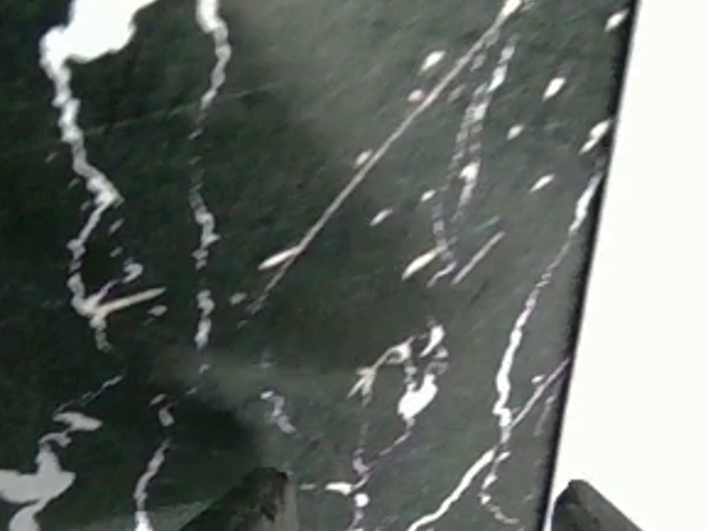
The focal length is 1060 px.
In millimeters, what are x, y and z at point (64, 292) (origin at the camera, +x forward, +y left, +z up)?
(114, 30, -3)

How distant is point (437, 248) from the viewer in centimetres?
13.8

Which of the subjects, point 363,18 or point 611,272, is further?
point 611,272

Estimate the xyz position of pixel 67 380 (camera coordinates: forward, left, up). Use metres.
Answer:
(0.122, 0.032, -0.013)

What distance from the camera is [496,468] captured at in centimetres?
18.5

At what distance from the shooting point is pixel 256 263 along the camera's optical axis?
12.4 centimetres

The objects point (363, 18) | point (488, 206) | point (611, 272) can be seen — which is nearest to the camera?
point (363, 18)

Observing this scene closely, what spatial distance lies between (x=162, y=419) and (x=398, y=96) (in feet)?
0.165

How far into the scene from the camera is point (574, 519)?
0.125 m

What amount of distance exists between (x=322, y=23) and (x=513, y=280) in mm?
56

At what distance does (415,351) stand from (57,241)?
0.191 feet

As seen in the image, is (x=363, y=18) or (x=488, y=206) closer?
(x=363, y=18)

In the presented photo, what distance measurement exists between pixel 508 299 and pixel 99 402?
0.060 meters

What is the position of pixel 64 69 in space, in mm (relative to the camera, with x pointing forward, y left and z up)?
(98, 25, 17)

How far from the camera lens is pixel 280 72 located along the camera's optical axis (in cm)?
10.9

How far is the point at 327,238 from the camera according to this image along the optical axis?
0.127 meters

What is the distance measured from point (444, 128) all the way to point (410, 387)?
0.045 metres

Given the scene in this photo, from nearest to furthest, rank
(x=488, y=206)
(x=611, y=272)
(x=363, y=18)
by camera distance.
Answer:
1. (x=363, y=18)
2. (x=488, y=206)
3. (x=611, y=272)

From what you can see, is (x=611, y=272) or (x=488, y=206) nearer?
(x=488, y=206)

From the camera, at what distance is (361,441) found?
159 millimetres

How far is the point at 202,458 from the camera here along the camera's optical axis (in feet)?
0.468

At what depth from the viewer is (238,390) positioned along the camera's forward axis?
137 mm

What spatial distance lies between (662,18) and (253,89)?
0.175 feet
